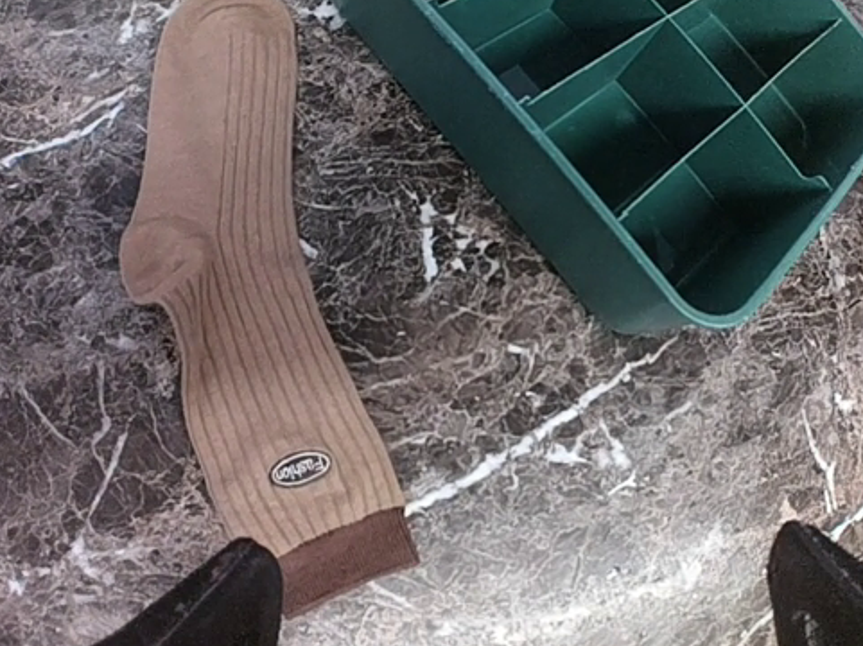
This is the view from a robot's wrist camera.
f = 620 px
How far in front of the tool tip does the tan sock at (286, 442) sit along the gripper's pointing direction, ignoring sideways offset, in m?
Close to 0.125 m.
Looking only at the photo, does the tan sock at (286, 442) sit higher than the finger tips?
Yes.
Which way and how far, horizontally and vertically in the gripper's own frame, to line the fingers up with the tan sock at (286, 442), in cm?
Go 9.9 cm left and 8.7 cm down.
